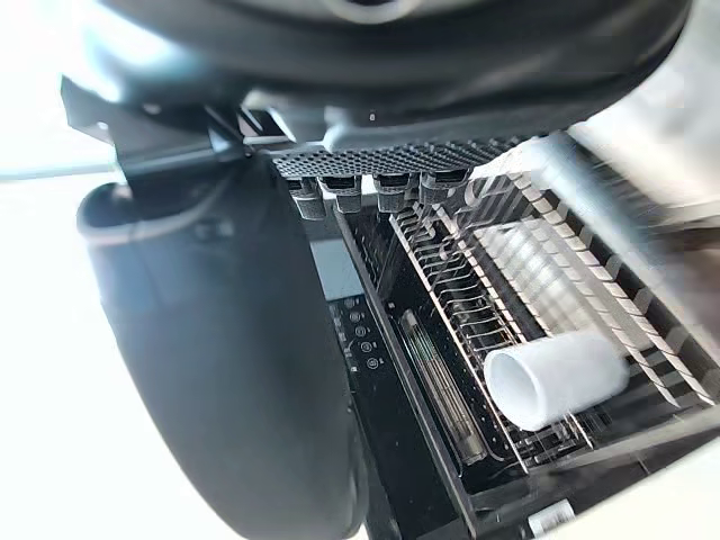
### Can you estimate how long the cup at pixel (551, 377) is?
14.7 centimeters

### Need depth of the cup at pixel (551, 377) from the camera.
34.3 centimeters

